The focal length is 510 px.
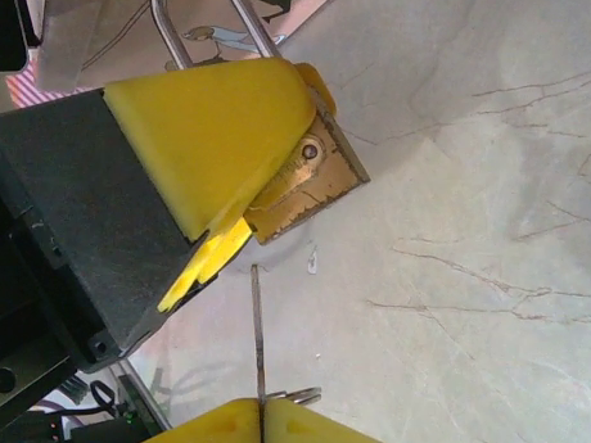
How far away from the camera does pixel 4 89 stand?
142mm

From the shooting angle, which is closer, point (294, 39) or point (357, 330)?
point (357, 330)

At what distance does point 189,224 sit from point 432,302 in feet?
0.246

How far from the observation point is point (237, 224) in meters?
0.125

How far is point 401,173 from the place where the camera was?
0.481 feet

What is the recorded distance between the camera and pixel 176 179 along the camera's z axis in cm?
9.5

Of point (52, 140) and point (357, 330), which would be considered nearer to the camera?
point (52, 140)

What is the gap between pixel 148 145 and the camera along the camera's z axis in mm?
94

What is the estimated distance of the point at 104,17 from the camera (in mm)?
145

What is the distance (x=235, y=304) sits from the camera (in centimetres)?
25.4

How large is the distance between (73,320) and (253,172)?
0.204 feet

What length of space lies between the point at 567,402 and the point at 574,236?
0.115 feet

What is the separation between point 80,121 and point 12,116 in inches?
0.70

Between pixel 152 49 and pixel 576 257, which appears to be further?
pixel 152 49

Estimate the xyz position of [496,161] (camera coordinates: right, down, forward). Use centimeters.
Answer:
(4.6, -1.4, 12.0)

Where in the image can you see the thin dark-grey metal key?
[257,338]

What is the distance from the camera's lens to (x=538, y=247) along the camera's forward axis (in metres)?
0.112

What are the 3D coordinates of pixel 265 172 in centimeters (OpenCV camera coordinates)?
(-0.6, -1.0, 10.4)
